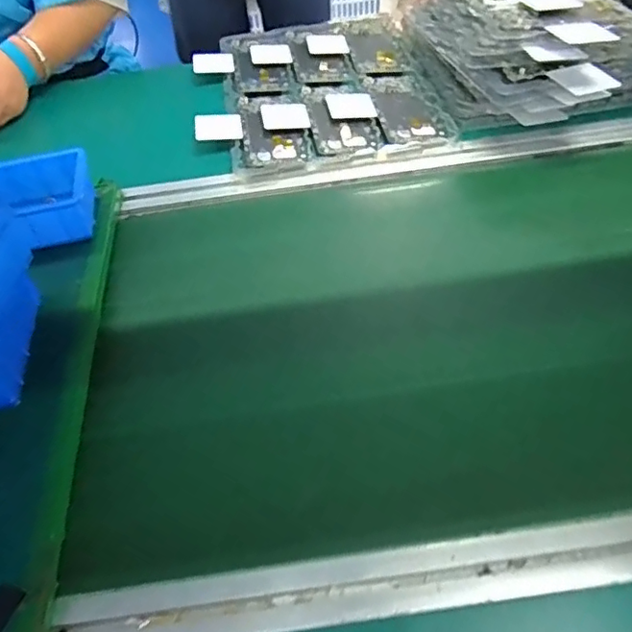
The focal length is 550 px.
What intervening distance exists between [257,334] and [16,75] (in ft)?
1.844

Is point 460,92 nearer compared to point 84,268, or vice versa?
point 84,268

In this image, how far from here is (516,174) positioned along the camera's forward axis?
2.077ft

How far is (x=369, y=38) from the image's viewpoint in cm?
82.0

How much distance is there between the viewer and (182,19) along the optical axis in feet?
3.721

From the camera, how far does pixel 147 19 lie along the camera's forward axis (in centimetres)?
169.1

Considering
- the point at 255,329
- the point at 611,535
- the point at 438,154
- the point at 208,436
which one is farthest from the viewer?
the point at 438,154

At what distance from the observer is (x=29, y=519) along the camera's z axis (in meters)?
0.400

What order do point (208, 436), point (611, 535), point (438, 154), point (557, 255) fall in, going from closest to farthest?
point (611, 535) < point (208, 436) < point (557, 255) < point (438, 154)

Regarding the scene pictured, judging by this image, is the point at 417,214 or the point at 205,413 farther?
the point at 417,214

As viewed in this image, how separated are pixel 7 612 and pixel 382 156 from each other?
1.839 ft

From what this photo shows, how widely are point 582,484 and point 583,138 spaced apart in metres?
0.433

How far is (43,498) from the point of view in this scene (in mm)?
412

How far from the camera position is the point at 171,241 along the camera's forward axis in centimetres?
60.9

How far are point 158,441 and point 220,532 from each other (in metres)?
0.090

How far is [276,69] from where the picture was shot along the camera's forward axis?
0.791 m

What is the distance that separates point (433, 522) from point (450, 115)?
0.489 meters

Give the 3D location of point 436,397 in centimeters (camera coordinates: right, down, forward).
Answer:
(10.3, 7.0, 47.0)

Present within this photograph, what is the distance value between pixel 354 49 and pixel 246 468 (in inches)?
25.14

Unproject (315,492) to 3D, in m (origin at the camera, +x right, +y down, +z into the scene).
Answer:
(0.000, 0.141, 0.440)

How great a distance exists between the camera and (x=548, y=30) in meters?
0.581

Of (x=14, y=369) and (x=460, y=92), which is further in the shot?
(x=460, y=92)

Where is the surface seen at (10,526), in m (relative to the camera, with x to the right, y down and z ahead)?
(-0.221, 0.152, 0.396)
